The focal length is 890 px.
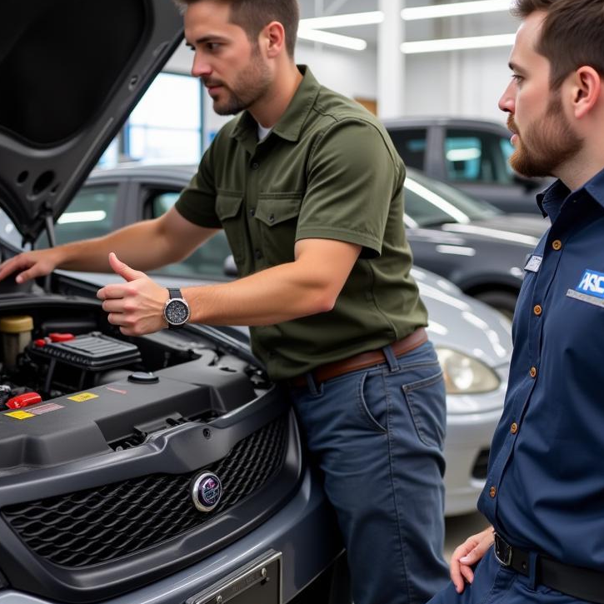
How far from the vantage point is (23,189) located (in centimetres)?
246

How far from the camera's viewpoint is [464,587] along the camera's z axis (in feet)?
4.74

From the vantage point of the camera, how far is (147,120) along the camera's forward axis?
49.5 ft

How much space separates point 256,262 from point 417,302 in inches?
15.6

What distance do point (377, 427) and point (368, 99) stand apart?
17.6 meters

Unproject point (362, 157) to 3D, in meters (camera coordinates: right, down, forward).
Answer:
(0.13, -0.30, 1.87)

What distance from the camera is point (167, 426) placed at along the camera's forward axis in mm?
1762

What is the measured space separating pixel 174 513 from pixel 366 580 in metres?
0.55

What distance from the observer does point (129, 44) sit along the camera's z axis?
230 centimetres

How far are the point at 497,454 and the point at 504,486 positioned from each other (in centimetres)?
8

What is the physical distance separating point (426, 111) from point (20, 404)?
654 inches

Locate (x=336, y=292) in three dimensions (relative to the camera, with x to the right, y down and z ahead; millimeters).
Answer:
(69, -20, 1808)

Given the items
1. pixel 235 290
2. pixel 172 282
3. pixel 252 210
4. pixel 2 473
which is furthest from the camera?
pixel 172 282

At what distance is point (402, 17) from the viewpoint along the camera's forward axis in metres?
13.6

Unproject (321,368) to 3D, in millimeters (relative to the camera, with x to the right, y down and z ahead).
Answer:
(43, 150, 2000)

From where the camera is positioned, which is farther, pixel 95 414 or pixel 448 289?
pixel 448 289

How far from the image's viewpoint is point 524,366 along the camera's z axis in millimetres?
1323

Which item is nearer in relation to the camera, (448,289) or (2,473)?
(2,473)

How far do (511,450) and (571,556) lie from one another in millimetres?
180

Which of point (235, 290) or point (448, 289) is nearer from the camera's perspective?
point (235, 290)

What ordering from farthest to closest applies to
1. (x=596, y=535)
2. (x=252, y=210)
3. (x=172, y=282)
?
1. (x=172, y=282)
2. (x=252, y=210)
3. (x=596, y=535)

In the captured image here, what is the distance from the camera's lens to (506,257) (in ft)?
16.3

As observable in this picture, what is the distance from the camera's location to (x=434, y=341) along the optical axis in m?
3.27
